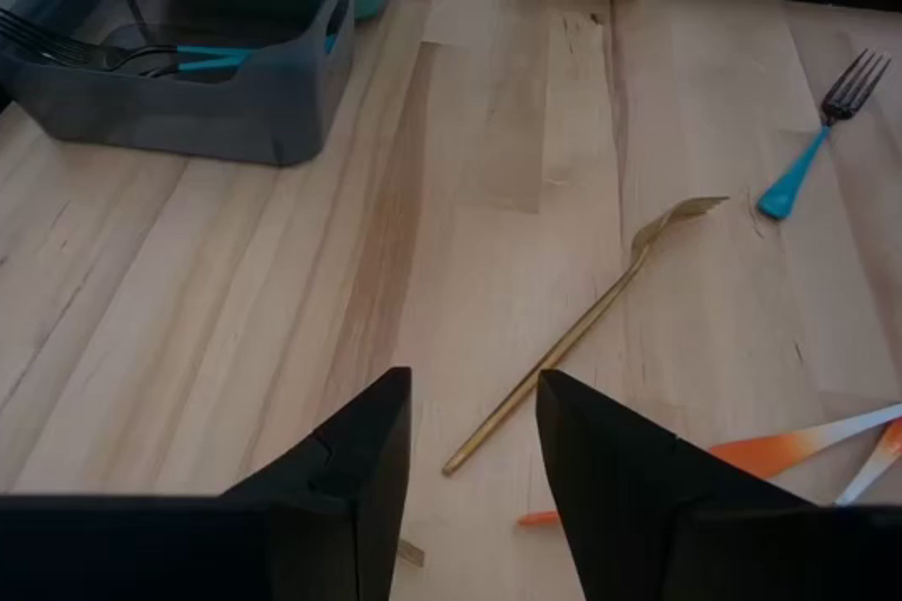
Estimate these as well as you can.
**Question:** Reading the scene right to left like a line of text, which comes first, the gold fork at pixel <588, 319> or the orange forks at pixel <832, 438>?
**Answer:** The orange forks

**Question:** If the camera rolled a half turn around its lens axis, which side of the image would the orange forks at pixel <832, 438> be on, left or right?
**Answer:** Left

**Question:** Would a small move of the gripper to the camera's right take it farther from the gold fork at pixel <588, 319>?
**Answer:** No

